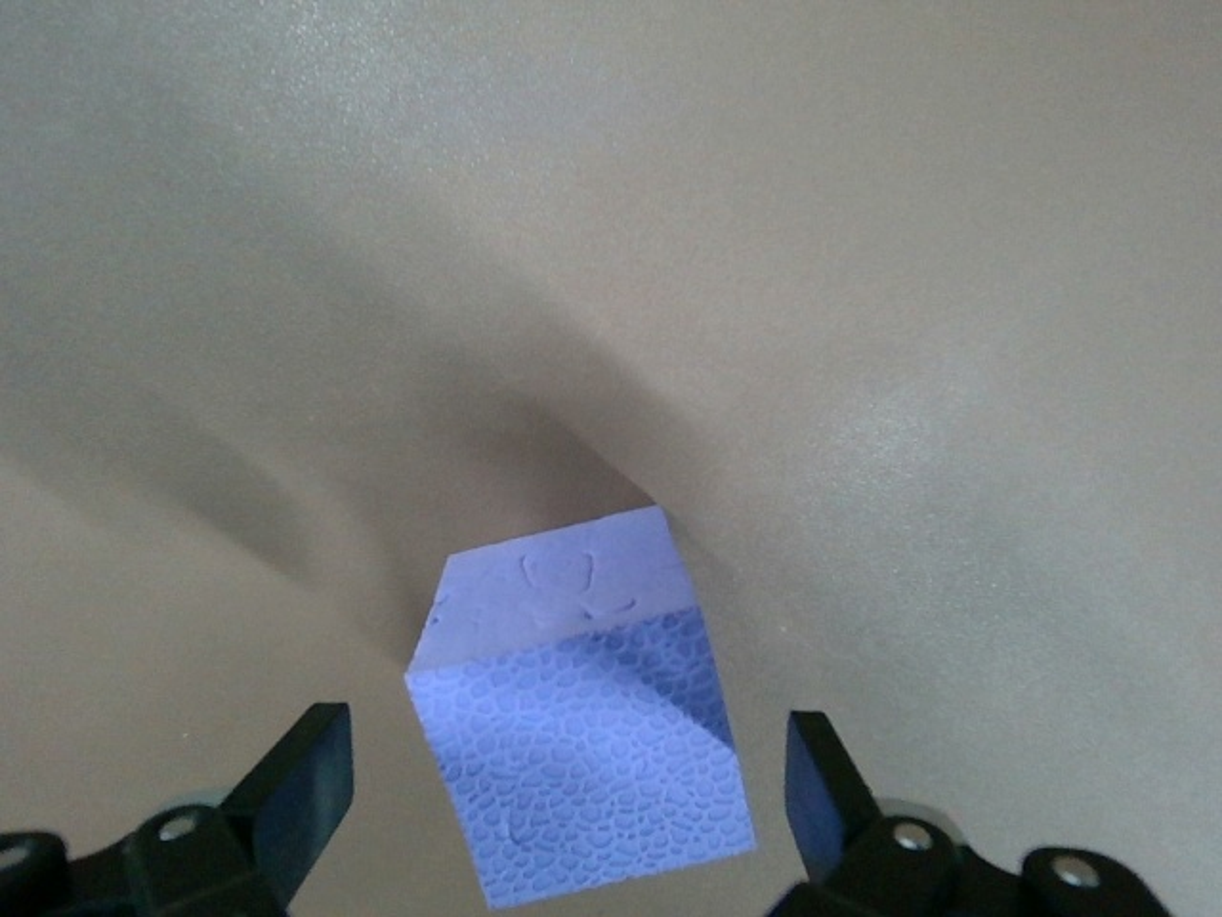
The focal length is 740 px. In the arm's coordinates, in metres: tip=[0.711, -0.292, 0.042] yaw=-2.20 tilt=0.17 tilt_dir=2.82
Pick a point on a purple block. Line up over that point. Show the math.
Purple block: pixel (566, 692)
Where the gripper would land: (570, 746)
Gap right in the image ~ 0.000 m
Gap up in the image ~ 0.022 m
Image right, in the arm's axes = (cos(yaw), sin(yaw)) = (cos(-2.20), sin(-2.20)) = (-0.589, -0.808)
Image up, in the arm's axes = (-sin(yaw), cos(yaw)) = (0.808, -0.589)
Move = gap right * image right + gap up * image up = 0.000 * (-0.589, -0.808) + 0.022 * (0.808, -0.589) = (0.018, -0.013) m
New position = tip + move = (0.711, -0.292) + (0.018, -0.013) = (0.729, -0.305) m
Distance to move = sqrt(0.018**2 + (-0.013)**2) = 0.022 m
Lined up to begin with (within 0.02 m)? 0.022 >= 0.02, so no
